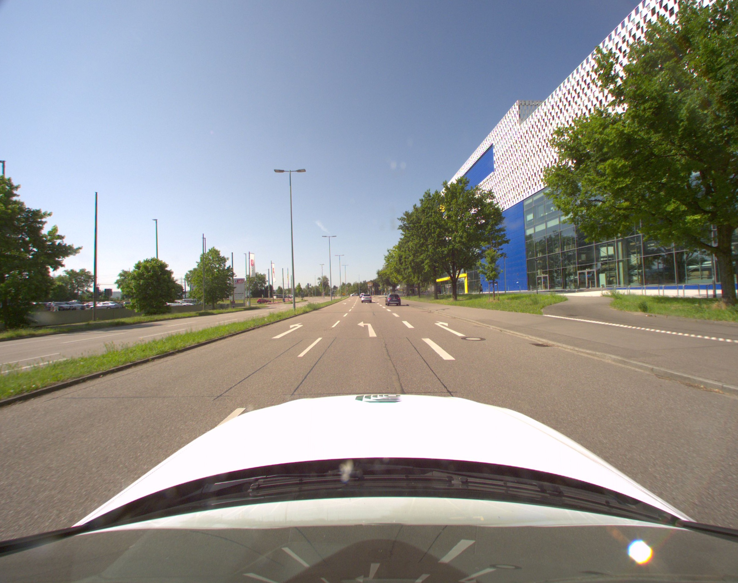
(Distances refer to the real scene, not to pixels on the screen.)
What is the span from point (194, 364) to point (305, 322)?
28.8 ft

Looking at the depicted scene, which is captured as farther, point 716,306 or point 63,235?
point 63,235

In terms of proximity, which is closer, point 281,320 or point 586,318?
point 586,318

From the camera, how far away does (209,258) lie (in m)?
45.4

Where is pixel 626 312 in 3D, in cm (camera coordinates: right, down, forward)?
(1156, 102, 1263)

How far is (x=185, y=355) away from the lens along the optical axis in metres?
6.93

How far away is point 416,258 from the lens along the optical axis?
4351 cm

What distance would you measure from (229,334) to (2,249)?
73.9ft

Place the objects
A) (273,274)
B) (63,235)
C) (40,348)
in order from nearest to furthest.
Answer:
(40,348) → (63,235) → (273,274)

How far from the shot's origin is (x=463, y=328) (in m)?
11.6

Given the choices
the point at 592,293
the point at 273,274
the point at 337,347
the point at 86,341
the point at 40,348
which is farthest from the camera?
the point at 273,274

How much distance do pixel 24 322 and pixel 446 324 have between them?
29.0 metres

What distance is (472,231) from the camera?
99.9ft

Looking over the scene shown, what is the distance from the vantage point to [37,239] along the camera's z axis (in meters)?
19.3

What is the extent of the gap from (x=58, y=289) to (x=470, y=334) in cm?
2852

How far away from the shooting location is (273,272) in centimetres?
7374

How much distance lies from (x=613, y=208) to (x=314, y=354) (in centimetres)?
1969

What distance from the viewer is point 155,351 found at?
7015 mm

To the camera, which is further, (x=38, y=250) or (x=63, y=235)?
(x=63, y=235)

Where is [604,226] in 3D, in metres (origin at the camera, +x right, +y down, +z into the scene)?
(14.16, -3.86, 16.94)

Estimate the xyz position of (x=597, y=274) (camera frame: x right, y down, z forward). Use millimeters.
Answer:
(26596, -1792, 32846)

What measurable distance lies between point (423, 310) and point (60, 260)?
29320 millimetres

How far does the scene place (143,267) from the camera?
31302 millimetres
